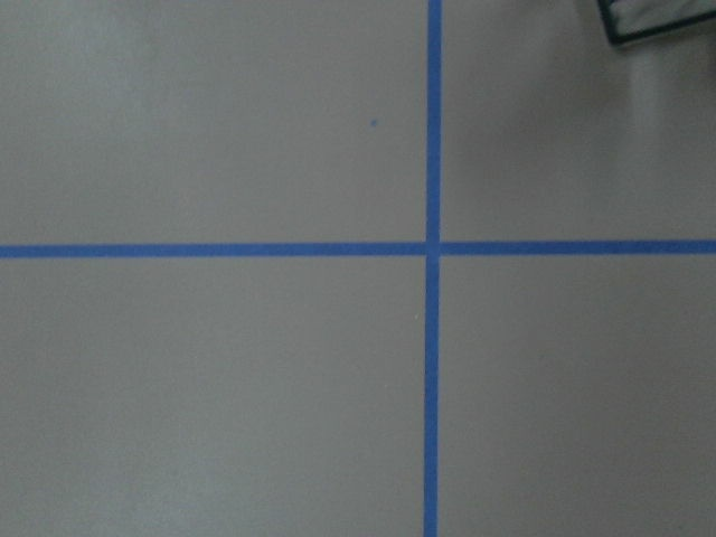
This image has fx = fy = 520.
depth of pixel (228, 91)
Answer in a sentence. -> Measured from the camera, pixel (228, 91) is 422 mm away.
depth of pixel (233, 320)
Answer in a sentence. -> Measured from the camera, pixel (233, 320) is 421 mm away.
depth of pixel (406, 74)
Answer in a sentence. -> Measured from the camera, pixel (406, 74) is 407 mm away.
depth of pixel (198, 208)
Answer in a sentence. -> Measured from the camera, pixel (198, 208) is 425 mm away.
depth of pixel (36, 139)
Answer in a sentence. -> Measured from the camera, pixel (36, 139) is 438 mm away.
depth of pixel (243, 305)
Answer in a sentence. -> Measured from the camera, pixel (243, 305) is 420 mm away.
